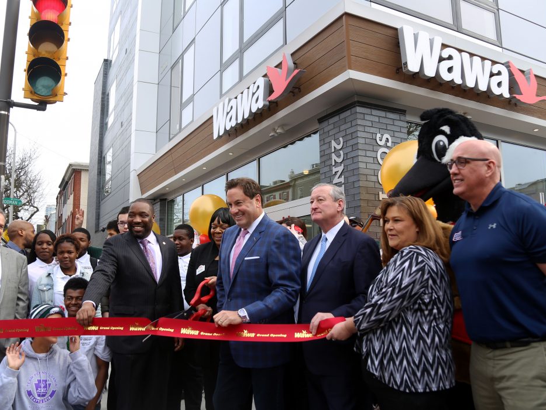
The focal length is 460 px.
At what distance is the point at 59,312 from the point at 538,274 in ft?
11.8

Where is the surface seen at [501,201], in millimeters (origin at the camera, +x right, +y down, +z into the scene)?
(1148, -16, 2301)

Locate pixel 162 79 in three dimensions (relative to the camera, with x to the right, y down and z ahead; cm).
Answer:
(-421, -477, 1728)

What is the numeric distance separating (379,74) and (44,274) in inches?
220

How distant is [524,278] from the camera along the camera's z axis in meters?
2.15

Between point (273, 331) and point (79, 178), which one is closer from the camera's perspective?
point (273, 331)

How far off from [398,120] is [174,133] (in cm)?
928

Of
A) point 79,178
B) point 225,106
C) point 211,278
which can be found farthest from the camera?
point 79,178

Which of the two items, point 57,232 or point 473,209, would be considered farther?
point 57,232

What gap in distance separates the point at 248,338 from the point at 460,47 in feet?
23.3

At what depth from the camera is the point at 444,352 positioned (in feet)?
8.04

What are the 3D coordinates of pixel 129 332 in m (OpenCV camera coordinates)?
(-1.10, 0.97, 3.47)

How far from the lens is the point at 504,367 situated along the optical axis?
219 cm

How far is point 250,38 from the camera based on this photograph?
11004 mm

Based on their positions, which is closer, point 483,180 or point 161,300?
point 483,180

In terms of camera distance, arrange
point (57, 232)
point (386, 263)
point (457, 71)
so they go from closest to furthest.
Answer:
point (386, 263)
point (457, 71)
point (57, 232)

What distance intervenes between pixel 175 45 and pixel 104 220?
10011 mm

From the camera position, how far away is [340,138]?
7803 millimetres

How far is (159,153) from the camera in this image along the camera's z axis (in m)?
15.2

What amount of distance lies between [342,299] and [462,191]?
1.10 meters

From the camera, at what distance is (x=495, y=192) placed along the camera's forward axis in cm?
234

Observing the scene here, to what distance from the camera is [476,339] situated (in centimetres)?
232

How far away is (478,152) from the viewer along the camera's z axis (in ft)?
7.72
